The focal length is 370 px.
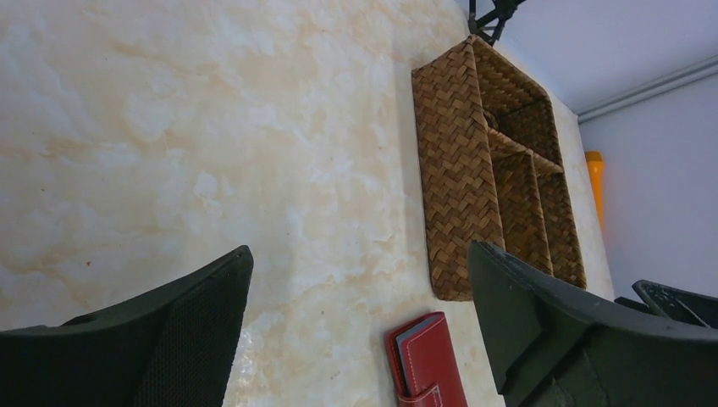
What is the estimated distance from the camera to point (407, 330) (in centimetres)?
30.4

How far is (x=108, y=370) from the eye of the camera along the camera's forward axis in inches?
2.47

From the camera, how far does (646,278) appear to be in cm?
74.2

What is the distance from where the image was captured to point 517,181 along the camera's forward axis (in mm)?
399

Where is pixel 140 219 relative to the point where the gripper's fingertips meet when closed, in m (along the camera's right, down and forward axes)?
(-0.125, -0.011, 0.052)

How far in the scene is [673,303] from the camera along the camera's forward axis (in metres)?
0.388

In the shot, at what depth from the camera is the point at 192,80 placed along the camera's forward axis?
0.242 metres

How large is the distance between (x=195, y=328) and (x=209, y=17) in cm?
24.5

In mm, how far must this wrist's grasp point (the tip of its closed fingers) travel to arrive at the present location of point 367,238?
164

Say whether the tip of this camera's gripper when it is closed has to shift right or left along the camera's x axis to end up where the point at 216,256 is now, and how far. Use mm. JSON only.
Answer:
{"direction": "left", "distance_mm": 91}

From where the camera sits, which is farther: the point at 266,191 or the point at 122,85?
the point at 266,191

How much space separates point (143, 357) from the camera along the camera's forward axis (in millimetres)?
73

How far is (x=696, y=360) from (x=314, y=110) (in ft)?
0.952

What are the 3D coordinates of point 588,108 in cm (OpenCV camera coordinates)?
(53.4, -22.8, 86.9)

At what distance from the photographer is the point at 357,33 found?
1.221 ft

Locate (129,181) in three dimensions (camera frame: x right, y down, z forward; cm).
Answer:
(-13.2, -1.3, 20.3)

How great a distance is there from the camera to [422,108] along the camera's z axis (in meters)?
0.396

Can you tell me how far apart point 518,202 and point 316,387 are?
279mm

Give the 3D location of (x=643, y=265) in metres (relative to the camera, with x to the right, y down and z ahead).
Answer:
(0.577, 0.129, 0.750)

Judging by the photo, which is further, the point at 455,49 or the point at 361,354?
the point at 455,49

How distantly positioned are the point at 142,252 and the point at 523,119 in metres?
0.476

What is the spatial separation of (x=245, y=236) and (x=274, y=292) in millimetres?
43

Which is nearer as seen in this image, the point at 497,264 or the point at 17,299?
the point at 497,264

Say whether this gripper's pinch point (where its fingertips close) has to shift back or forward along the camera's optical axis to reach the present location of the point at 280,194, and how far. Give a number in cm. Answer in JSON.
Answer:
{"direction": "forward", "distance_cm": 11.6}

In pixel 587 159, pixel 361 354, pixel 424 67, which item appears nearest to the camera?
pixel 361 354

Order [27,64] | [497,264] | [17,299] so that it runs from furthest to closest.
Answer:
[27,64]
[17,299]
[497,264]
